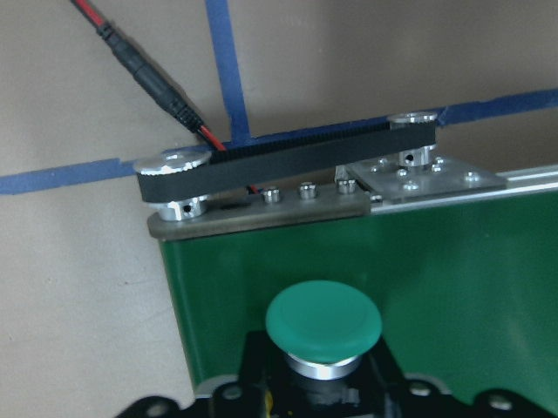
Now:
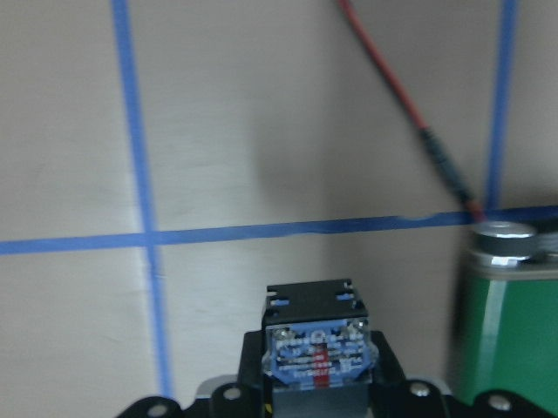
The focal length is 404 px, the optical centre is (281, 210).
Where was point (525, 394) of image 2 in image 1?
hidden
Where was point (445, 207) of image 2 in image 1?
[175, 141]
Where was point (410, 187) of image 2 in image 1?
[117, 117]
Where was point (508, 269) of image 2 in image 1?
[175, 222]
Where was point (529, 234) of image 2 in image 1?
[193, 164]
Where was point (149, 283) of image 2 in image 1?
out of view
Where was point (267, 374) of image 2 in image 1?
moved
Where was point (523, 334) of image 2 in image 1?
[227, 313]
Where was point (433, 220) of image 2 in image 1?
hidden
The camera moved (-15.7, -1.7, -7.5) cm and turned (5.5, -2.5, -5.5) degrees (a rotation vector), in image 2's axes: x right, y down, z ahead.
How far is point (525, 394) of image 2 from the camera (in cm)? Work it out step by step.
Same point in image 1: hidden, so can't triangulate
Depth ≈ 24.0 cm
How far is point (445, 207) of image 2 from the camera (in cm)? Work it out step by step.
Same point in image 1: (175, 141)
Lens distortion: small
With the camera's turn undone = (175, 141) rotated by (-5.5, 2.5, 5.5) degrees = (200, 172)
Shift in x = 200 − 445 = -245 px
Pixels from centre = 200 − 281 = -81 px
Depth = (focal length × move right − pixels from centre × move ahead) / shift = (404 × (-15.7) − (-81) × (-7.5)) / (-245) = (-6342.8 − 607.5) / (-245) = -6950.3 / (-245) = 28.4 cm
